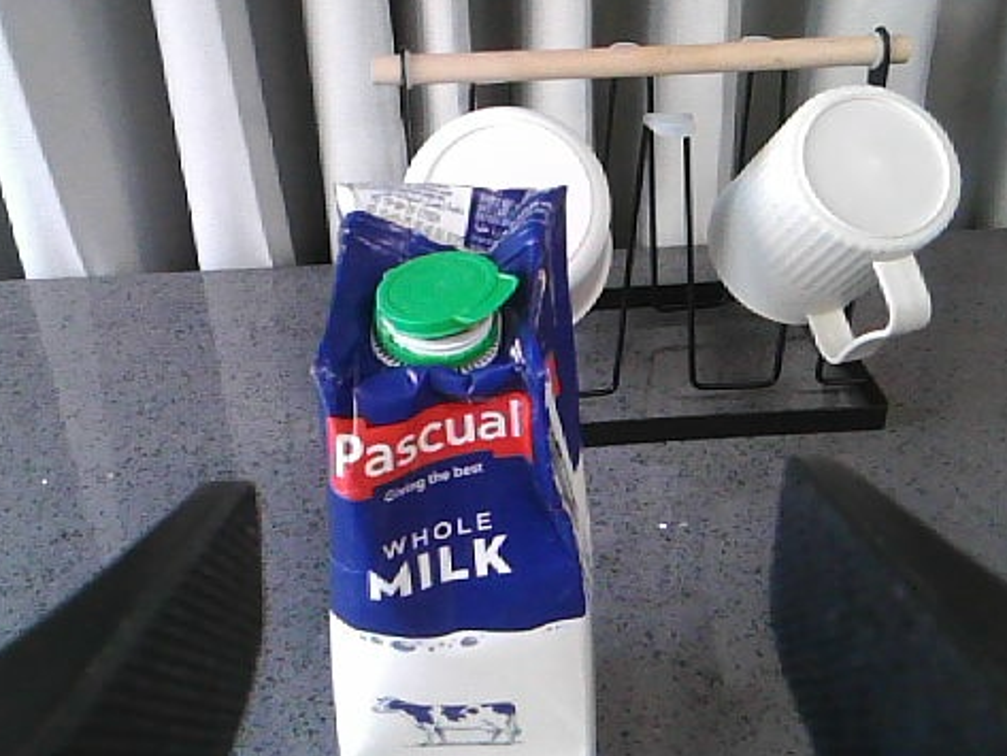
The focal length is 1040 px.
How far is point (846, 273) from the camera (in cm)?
43.5
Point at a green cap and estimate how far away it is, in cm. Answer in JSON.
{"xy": [439, 294], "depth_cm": 24.5}
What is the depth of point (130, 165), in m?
0.642
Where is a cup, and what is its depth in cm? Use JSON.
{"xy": [854, 184], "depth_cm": 42.2}
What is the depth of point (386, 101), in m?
0.603
